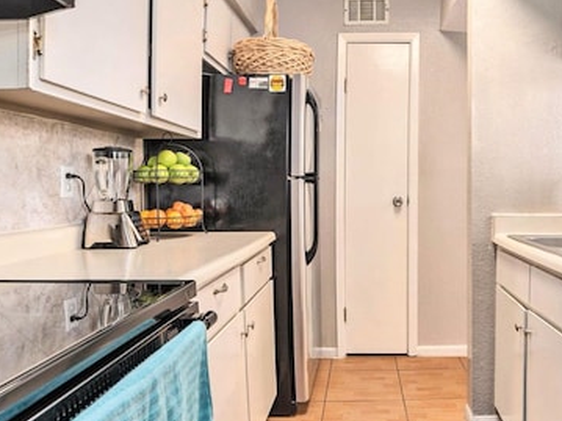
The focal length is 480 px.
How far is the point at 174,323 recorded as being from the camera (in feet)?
3.62

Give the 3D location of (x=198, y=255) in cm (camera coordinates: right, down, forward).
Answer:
(-25, 14, 160)

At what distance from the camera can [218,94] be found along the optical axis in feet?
7.76

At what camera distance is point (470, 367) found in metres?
2.13

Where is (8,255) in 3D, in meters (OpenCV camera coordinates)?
(-0.75, 0.13, 1.53)

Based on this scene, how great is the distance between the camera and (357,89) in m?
3.11

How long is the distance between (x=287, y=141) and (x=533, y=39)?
1211mm

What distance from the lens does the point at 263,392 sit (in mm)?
2068

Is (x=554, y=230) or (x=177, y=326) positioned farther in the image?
(x=554, y=230)

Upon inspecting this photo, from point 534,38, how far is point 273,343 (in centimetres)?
184

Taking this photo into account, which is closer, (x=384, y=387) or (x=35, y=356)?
(x=35, y=356)

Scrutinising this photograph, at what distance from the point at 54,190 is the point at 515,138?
1.82 meters

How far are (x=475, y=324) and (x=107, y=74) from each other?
1.77 m

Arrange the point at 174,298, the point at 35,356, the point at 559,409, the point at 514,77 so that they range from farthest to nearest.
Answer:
the point at 514,77
the point at 559,409
the point at 174,298
the point at 35,356

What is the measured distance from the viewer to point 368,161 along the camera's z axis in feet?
10.2

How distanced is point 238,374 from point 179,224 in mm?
774

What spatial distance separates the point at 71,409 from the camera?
729 mm

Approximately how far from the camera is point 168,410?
925 millimetres

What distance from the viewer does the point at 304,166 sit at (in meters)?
2.38

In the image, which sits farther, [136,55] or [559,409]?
[136,55]

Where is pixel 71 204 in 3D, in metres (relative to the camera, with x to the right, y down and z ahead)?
(-0.71, -0.02, 1.84)

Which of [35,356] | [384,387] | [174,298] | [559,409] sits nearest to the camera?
[35,356]

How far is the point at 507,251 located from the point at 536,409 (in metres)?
0.59
